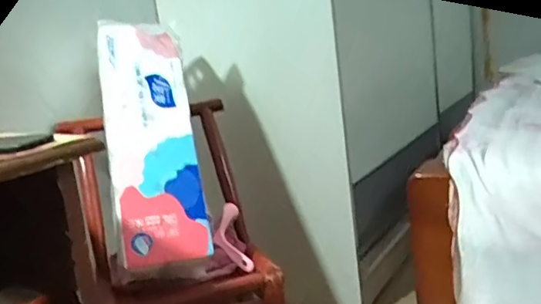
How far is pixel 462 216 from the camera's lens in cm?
104.7

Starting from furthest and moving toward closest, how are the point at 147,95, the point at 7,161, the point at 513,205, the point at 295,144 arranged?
the point at 295,144 > the point at 147,95 > the point at 513,205 > the point at 7,161

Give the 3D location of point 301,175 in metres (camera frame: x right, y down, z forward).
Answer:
(0.081, 0.061, 1.375)

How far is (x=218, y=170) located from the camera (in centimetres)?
128.8

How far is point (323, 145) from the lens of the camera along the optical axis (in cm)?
127.5

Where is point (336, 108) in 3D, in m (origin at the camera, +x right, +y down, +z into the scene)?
(0.151, -0.100, 1.220)

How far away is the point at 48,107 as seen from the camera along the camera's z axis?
47.16 inches

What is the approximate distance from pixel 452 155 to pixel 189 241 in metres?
0.564

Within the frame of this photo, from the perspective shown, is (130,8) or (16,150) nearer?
(16,150)

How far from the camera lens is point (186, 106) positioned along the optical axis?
3.705 feet

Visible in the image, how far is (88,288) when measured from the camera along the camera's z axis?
826mm

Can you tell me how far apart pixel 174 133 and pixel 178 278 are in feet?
1.022

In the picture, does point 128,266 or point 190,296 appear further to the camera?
point 190,296

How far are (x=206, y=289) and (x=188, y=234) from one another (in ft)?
0.544

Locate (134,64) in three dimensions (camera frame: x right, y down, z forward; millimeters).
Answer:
(-293, -189, 1145)

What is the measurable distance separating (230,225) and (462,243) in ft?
1.644

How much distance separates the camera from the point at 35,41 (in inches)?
45.17

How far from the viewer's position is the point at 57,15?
114.3 cm

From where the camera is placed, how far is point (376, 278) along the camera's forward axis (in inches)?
55.96

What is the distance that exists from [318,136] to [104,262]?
565 mm

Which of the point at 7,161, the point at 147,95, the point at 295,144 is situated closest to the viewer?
the point at 7,161

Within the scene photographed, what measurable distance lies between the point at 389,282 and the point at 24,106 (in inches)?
39.60
